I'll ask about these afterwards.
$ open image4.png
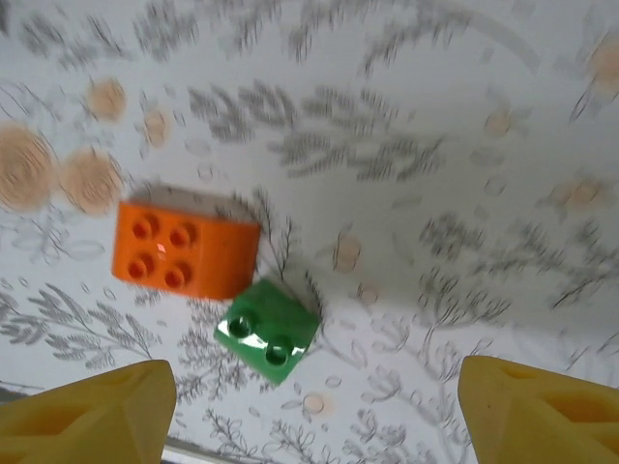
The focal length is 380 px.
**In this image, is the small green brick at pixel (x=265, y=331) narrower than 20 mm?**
No

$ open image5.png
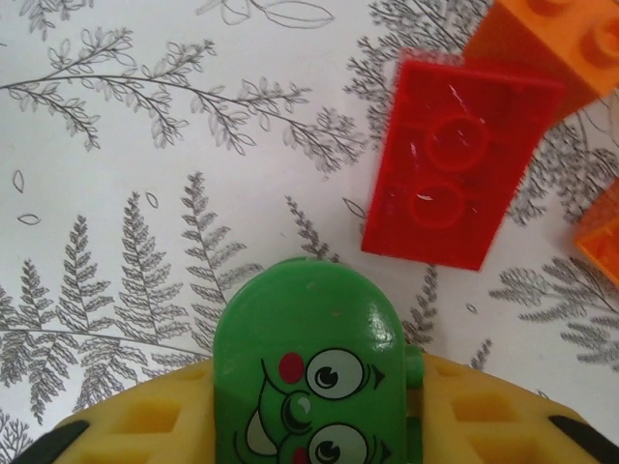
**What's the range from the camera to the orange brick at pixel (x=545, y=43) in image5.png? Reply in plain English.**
The estimated depth of the orange brick at pixel (x=545, y=43) in image5.png from the camera is 79 mm.

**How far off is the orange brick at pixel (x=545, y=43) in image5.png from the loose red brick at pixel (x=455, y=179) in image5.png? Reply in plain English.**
Measured point to point, the loose red brick at pixel (x=455, y=179) in image5.png and the orange brick at pixel (x=545, y=43) in image5.png are 33 mm apart.

